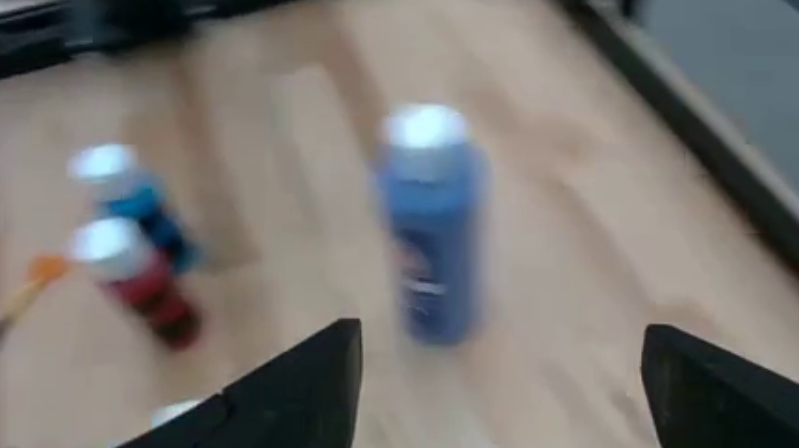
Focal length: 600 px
Prompt: Which one, the blue bottle at 431,163 or the red bottle at 117,252, is farther from the gripper's fingertips?
Response: red bottle

Prompt: Which direction, right or left, gets the red bottle at 117,252 over to the white cap at 425,126?
Response: right

Prompt: In the image, should the red bottle at 117,252 move up or down to reach the white cap at 425,126?
Response: up

